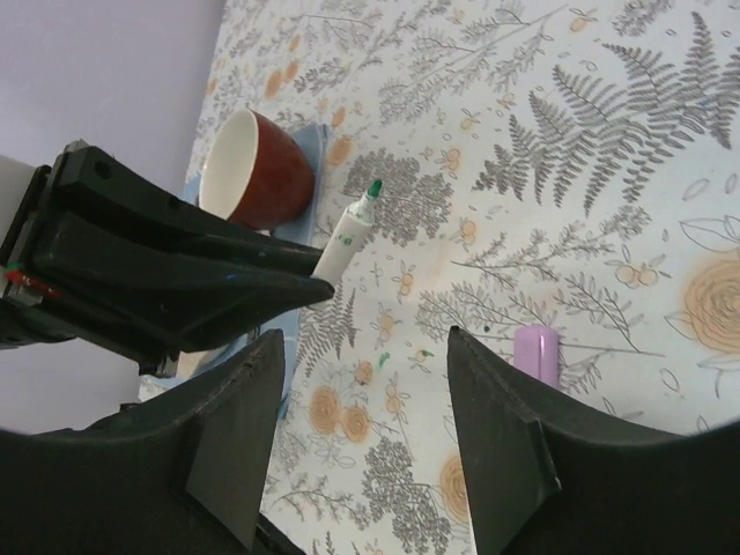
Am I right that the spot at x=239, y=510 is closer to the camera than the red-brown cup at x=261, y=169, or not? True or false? True
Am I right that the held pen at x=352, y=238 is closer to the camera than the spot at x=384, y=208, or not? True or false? True
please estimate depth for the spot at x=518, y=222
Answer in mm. Roughly 280 mm
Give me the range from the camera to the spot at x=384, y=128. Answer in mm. Roughly 391 mm
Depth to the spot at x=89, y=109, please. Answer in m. Roughly 0.676 m
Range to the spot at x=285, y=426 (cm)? Roughly 41.7 cm
